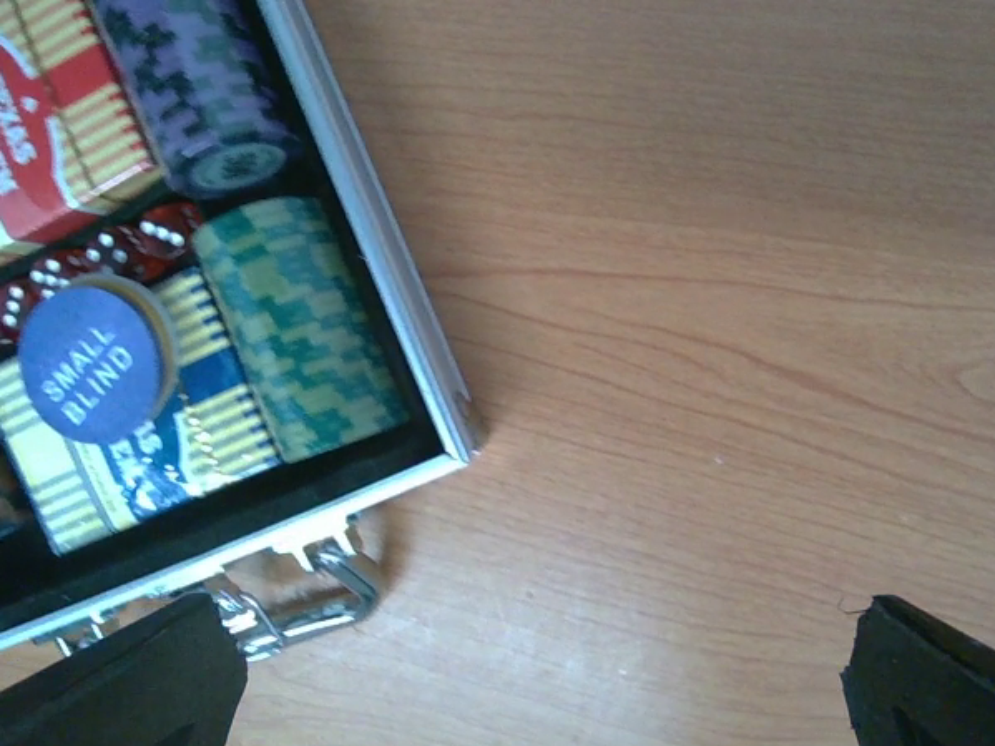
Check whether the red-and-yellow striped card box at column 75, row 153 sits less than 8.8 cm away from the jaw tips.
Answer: No
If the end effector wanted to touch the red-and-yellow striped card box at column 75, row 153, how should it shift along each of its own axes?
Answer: Left 14.2 cm, then up 5.4 cm, then forward 13.5 cm
